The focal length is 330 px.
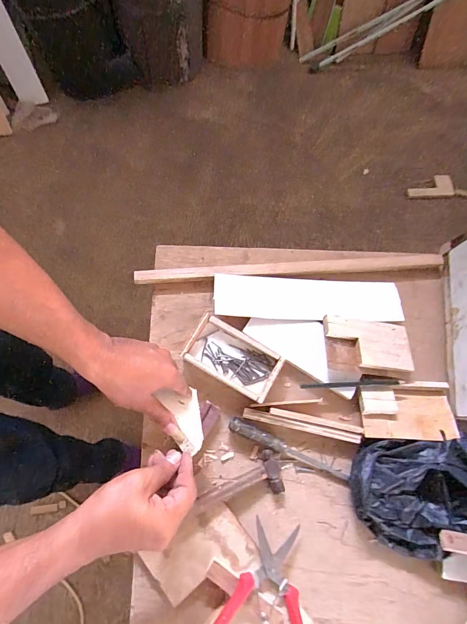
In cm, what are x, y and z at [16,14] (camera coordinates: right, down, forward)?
(-72.8, -99.5, 110.8)

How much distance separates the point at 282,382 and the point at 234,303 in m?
0.15

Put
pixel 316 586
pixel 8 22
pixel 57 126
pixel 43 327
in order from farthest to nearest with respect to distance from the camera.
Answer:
1. pixel 57 126
2. pixel 8 22
3. pixel 316 586
4. pixel 43 327

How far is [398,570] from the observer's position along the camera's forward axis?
47.3 cm

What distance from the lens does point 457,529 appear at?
0.46 m

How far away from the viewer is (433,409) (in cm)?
52.1

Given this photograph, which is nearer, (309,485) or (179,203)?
(309,485)

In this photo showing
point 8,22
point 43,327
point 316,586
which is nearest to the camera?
point 43,327

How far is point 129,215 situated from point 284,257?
111.1 centimetres

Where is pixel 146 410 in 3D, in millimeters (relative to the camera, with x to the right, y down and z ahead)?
(-107, 121, 408)

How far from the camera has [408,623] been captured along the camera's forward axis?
0.45 m

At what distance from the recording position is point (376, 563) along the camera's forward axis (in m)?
0.47

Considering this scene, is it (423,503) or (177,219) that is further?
(177,219)

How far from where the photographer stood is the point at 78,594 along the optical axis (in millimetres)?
969

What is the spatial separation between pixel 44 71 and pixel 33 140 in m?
0.27

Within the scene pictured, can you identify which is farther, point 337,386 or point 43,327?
point 337,386

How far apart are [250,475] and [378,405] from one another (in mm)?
222

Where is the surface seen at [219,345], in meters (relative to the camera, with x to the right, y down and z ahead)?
(-0.022, 0.053, 0.529)

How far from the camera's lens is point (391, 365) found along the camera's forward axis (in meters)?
0.52

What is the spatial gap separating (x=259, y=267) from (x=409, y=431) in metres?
0.35

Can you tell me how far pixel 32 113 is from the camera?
1.34 m

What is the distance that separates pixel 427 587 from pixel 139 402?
19.01 inches

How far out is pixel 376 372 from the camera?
51.7cm
